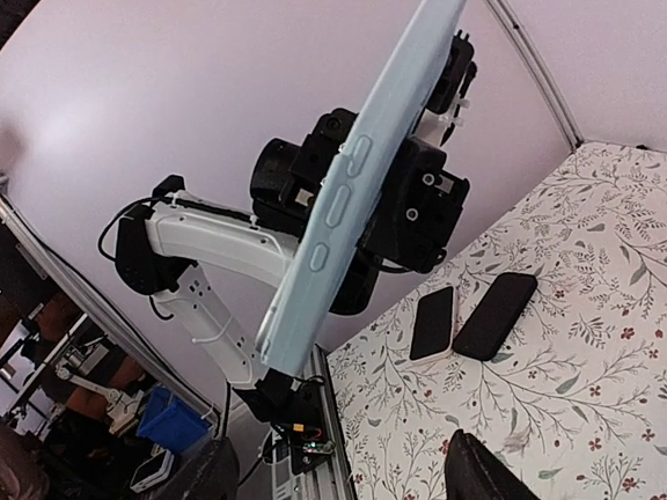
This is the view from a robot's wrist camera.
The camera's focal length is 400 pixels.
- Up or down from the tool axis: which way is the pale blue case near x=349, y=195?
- up
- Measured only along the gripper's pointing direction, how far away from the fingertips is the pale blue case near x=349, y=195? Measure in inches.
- 1.4 inches
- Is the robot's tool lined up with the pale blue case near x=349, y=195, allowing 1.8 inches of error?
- no
